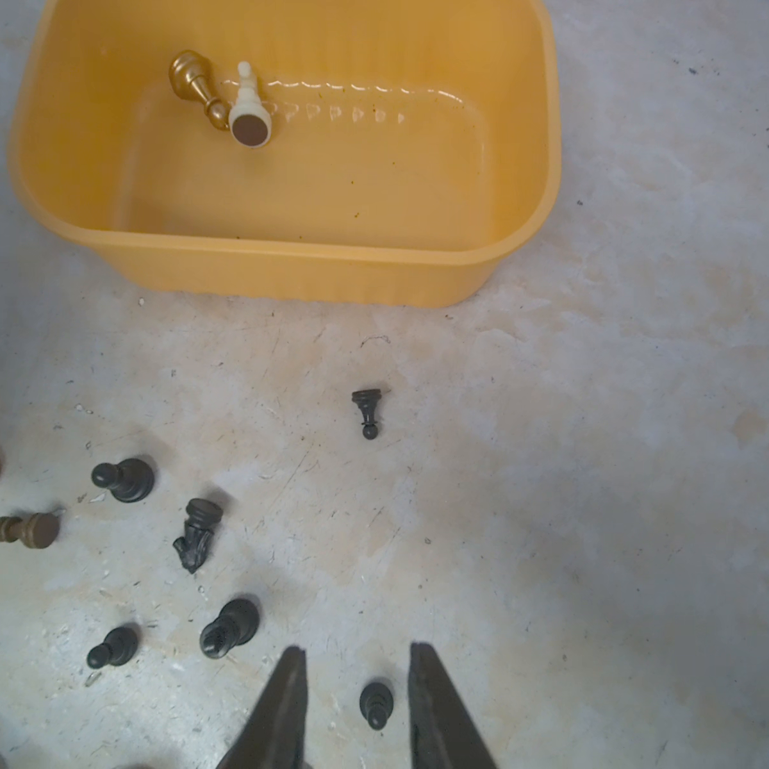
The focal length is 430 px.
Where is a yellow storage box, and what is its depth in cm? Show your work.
Pixel: (284, 266)
Endpoints: (7, 153), (561, 153)
Span in the image = 561 - 7 = 554 px
Real span ≈ 23.8 cm
Depth = focal length × real span / span in the image = 430 × 23.8 / 554 = 18.5 cm
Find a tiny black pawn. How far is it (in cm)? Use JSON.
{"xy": [376, 702], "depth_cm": 19.2}
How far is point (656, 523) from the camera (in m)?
0.218
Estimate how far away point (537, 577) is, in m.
0.212
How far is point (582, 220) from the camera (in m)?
0.255
